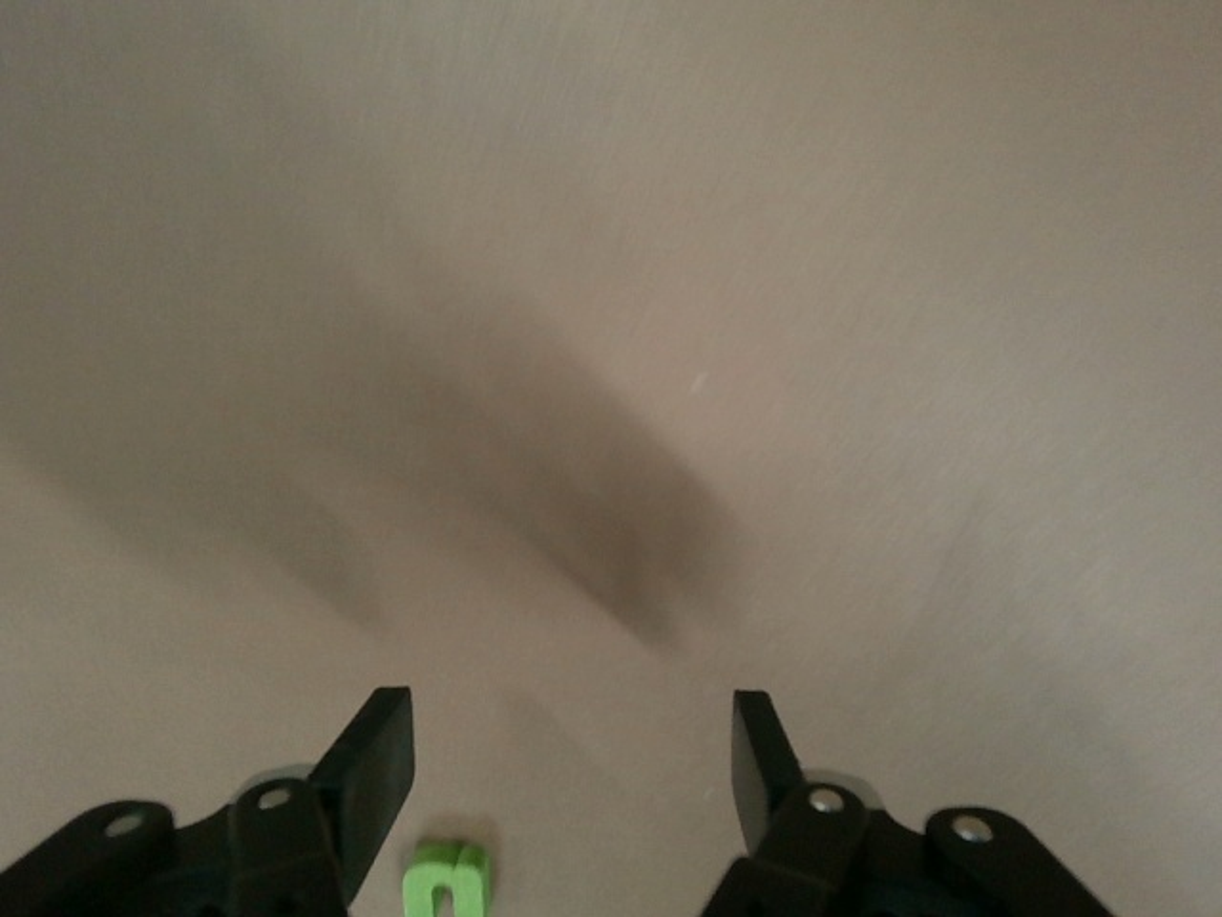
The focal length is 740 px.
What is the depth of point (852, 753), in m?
0.195
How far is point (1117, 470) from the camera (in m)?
0.172
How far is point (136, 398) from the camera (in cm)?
18.3
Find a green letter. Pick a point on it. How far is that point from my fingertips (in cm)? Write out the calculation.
Where the fingertips would meet: at (570, 746), depth ~ 16.4 cm
Green letter: at (445, 877), depth ~ 20.5 cm
Ahead = object depth - fingertip depth = 20.5 - 16.4 = 4.1 cm
Right of the fingertips ~ -3.7 cm
Down from the fingertips ~ 5.2 cm
Distance = sqrt(ahead**2 + right**2 + down**2) = sqrt(4.1**2 + (-3.7)**2 + 5.2**2) = 7.6 cm
